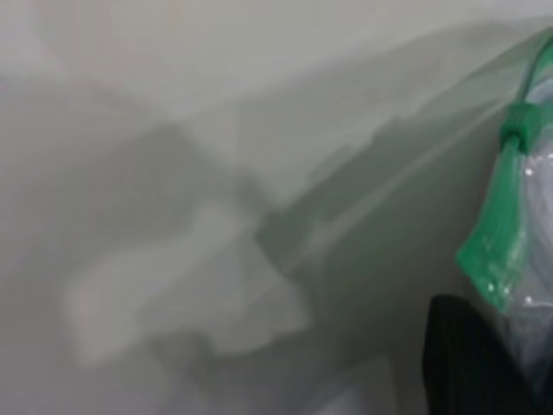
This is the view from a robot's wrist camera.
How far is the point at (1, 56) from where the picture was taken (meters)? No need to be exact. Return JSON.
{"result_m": 0.10}

